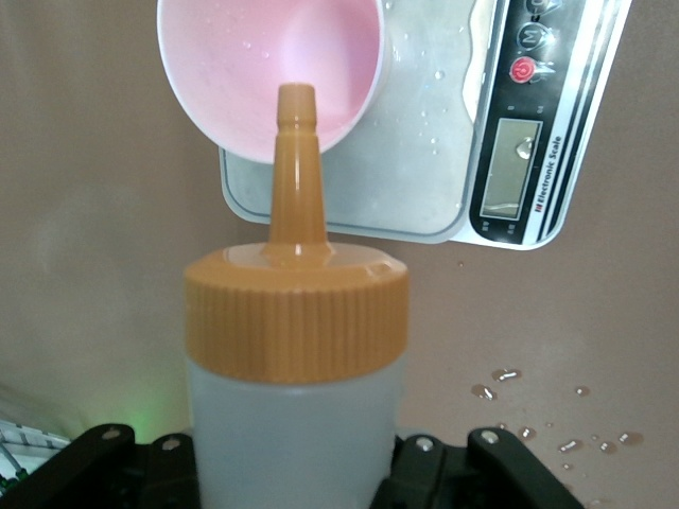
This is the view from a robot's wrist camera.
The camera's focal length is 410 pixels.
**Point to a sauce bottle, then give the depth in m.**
(297, 424), 0.079 m

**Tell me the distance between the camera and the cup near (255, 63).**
0.180 m

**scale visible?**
yes

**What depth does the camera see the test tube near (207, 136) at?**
not in frame

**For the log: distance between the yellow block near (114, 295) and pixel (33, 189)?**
can't see any yellow block

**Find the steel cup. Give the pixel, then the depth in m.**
not found

